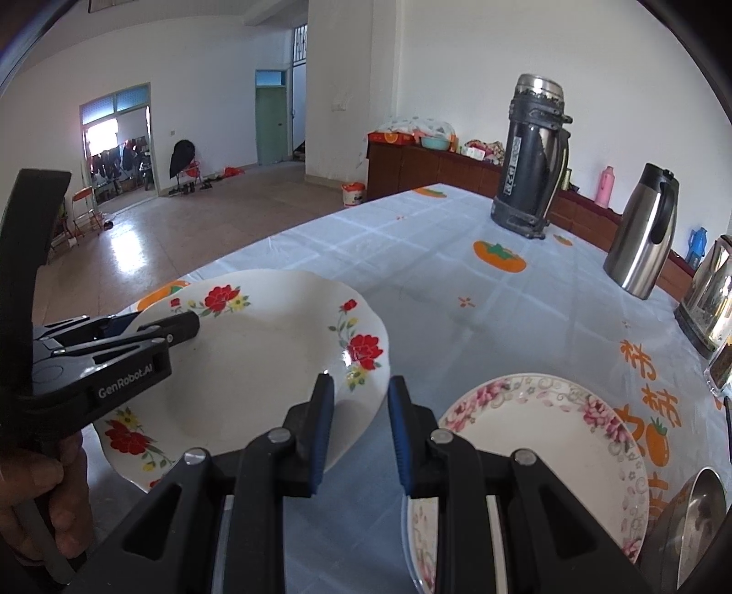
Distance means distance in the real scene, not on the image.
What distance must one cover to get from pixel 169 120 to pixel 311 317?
17.864 feet

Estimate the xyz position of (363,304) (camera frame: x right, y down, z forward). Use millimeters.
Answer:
(4, -5, 165)

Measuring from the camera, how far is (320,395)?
9.9 centimetres

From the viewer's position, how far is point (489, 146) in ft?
6.35

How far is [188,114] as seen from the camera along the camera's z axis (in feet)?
10.81

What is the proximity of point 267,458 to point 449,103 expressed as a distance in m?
2.96

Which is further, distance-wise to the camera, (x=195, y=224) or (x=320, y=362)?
(x=195, y=224)

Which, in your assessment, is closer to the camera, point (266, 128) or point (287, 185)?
point (287, 185)

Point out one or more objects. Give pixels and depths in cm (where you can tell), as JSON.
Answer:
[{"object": "whole pink-flowered plate", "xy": [540, 439], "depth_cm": 14.9}, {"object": "tall dark flask", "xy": [532, 160], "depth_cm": 37.9}, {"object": "red-flowered plate", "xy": [256, 365], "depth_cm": 16.5}, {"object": "metal bowl", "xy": [694, 516]}]

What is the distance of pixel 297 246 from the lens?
0.36 metres

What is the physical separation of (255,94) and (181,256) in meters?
4.35

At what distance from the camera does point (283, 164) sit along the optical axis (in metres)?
5.05

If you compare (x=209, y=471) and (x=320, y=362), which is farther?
(x=320, y=362)

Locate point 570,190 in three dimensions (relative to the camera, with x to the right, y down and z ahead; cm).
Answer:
(167.3, -96.4, 157.2)

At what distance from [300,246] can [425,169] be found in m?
2.24

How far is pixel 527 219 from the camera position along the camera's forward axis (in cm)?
43.8

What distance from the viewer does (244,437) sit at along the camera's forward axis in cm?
12.9

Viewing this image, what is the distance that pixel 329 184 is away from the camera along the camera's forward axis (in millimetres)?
3537
